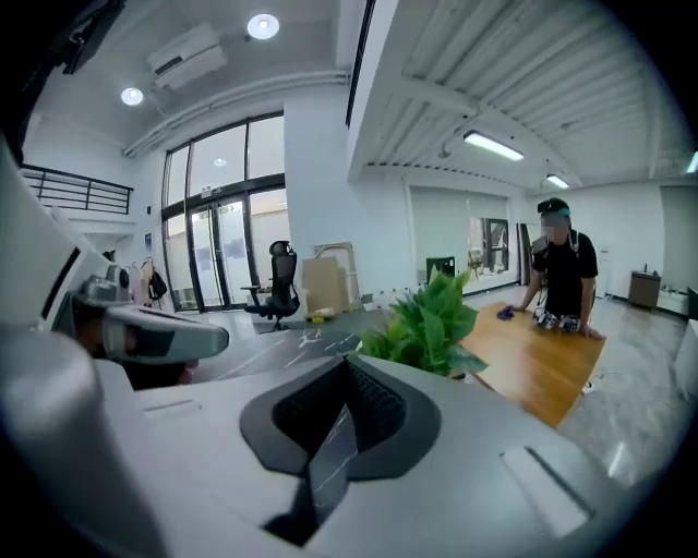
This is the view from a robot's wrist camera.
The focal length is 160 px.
**Question:** Give me the depth of the point at (244, 192).
**Answer:** 2.93 meters

**Question:** What's the distance from my viewpoint to the point at (321, 275)?
**Answer:** 2.90 meters

**Question:** So how far away from us is the point at (377, 315) in this picture?
**Answer:** 2.78 meters

**Question:** What is the depth value of the point at (497, 282)?
**Answer:** 3.73 meters

